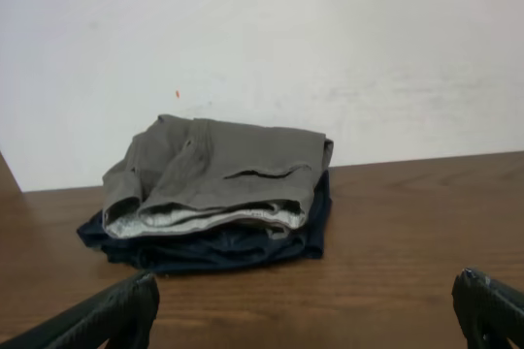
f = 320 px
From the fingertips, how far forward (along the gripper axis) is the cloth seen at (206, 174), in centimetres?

Roughly 31.9 centimetres ahead of the tips.

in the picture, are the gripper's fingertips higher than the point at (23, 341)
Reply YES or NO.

YES.

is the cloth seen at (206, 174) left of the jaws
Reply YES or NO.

YES

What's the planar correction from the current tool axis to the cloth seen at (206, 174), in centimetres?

The gripper should go 13.9 centimetres to the left and 11.7 centimetres down.

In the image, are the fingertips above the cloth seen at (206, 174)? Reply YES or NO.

NO.

